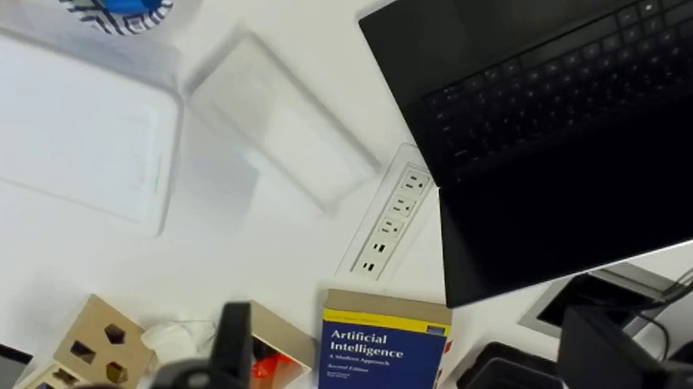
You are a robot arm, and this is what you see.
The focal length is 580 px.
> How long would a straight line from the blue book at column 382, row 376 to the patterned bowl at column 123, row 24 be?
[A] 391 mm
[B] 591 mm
B
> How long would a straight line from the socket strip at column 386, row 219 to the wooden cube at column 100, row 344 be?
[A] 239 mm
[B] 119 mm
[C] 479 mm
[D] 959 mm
C
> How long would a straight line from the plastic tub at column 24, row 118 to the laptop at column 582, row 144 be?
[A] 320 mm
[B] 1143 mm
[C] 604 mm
C
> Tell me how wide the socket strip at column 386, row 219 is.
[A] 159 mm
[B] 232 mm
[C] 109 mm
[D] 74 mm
D
